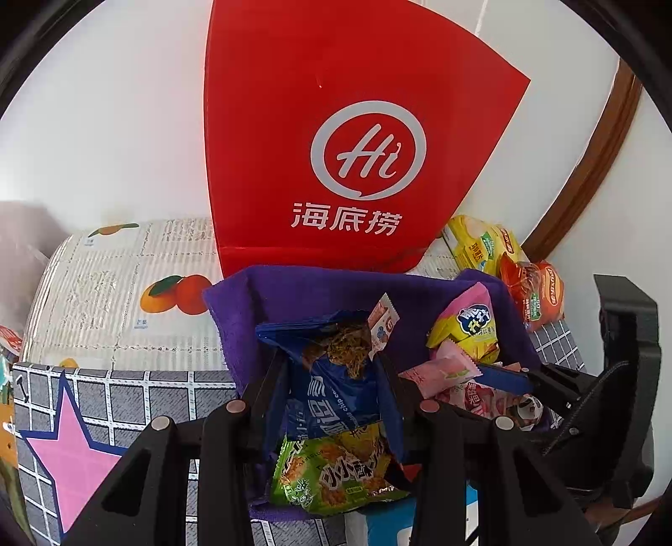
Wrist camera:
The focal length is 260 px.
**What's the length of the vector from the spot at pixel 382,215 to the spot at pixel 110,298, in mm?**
294

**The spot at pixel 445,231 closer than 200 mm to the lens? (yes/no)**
No

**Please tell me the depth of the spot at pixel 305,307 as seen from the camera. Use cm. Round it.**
24

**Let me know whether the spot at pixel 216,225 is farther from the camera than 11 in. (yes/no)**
No

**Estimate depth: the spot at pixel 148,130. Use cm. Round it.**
19

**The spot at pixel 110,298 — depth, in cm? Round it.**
20

